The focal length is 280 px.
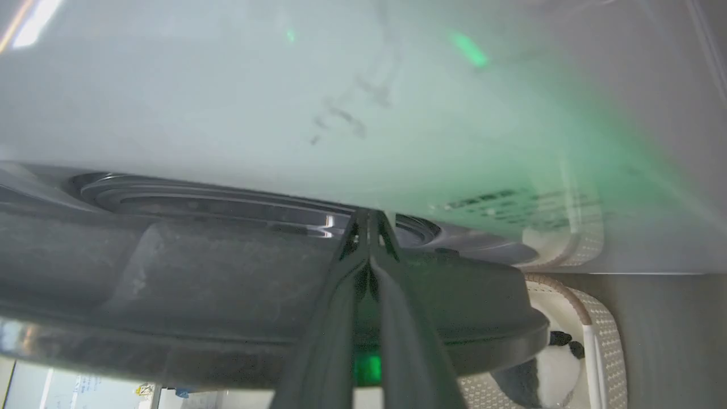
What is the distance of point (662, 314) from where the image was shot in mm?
303

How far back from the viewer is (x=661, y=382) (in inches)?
13.16

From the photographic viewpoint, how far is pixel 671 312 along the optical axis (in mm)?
307
